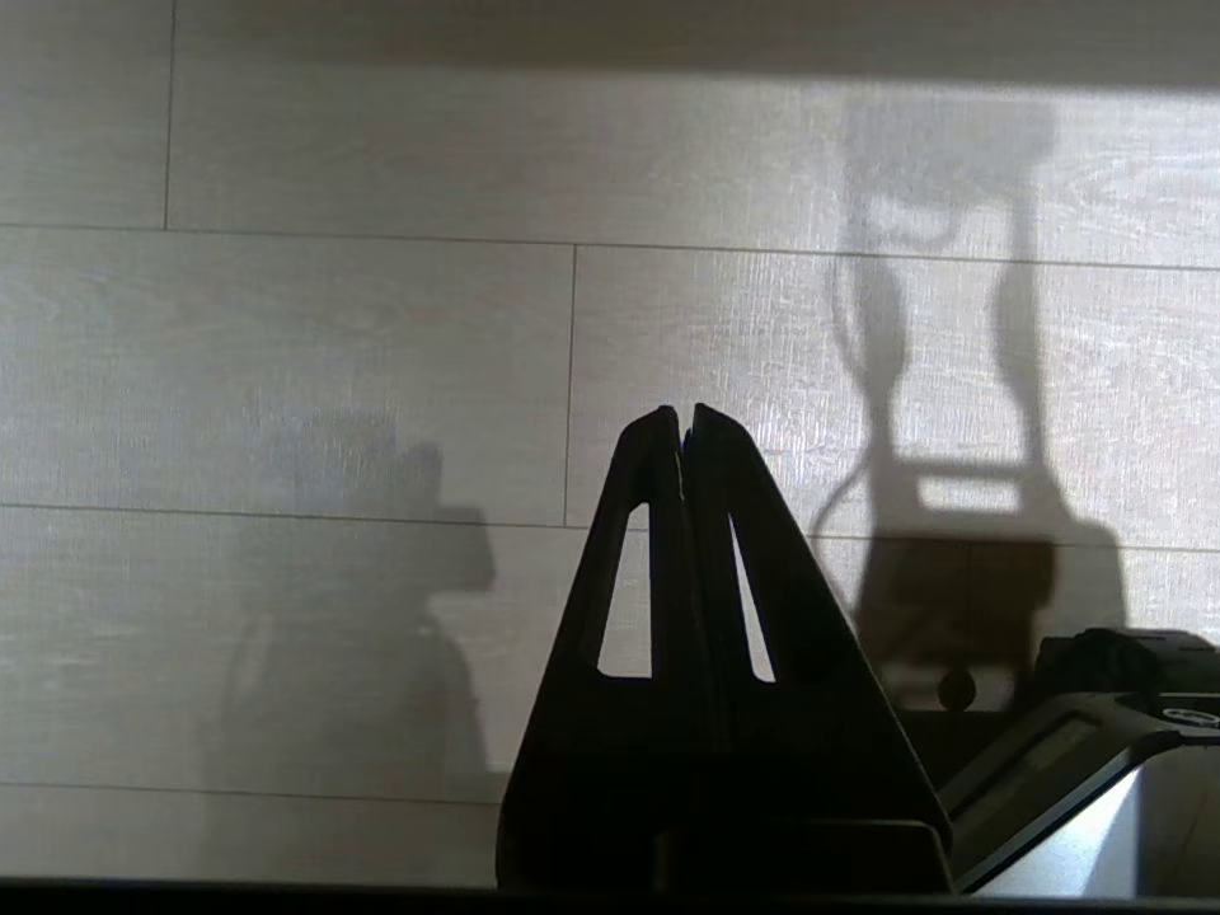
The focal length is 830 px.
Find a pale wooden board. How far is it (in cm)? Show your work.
Position in the image: (45, 366)
Opposite edges: (174, 509), (183, 236)
Span in the image = sqrt((183 - 174)**2 + (509 - 236)**2) = 273 px
Physical span ~ 19.0 cm
Depth = focal length * physical span / span in the image = 830 * 19.0 / 273 = 57.8 cm
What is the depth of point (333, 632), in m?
0.57
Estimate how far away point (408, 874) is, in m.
0.57
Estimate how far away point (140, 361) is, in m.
0.57
